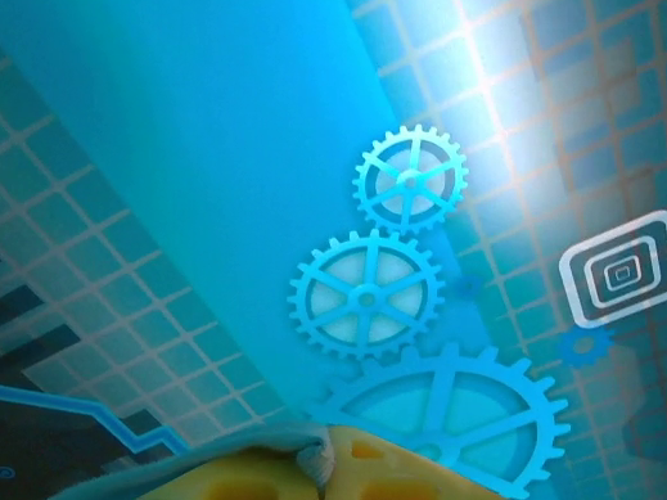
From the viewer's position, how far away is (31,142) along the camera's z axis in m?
0.317

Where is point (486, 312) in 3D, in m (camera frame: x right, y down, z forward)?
(0.126, 0.052, 0.415)

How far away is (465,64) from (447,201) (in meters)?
0.092

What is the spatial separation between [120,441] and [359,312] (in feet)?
0.851

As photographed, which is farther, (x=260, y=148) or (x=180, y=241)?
(x=180, y=241)

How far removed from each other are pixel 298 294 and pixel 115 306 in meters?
0.144

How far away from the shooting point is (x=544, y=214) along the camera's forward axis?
0.372 metres

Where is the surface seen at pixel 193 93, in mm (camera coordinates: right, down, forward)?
(-87, -97, 312)

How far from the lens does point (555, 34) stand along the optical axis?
0.312 meters

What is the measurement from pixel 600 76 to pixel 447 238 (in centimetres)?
14.2

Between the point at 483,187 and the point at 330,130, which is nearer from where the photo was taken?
the point at 330,130

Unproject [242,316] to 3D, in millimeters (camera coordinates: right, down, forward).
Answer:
(-73, 54, 399)

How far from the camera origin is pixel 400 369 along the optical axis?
0.440 meters

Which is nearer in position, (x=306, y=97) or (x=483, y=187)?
(x=306, y=97)

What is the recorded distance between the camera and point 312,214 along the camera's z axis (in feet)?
1.181

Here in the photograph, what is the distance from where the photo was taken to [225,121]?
1.057 ft

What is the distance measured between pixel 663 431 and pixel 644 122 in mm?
336

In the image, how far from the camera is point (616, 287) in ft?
1.343

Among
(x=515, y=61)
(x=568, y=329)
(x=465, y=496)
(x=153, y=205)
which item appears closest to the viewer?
(x=465, y=496)

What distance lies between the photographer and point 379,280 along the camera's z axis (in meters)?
0.392

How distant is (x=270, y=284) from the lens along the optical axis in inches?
15.19

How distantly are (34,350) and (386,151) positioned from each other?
12.67 inches

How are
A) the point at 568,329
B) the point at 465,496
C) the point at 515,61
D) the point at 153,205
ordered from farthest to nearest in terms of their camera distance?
the point at 568,329 > the point at 153,205 > the point at 515,61 > the point at 465,496
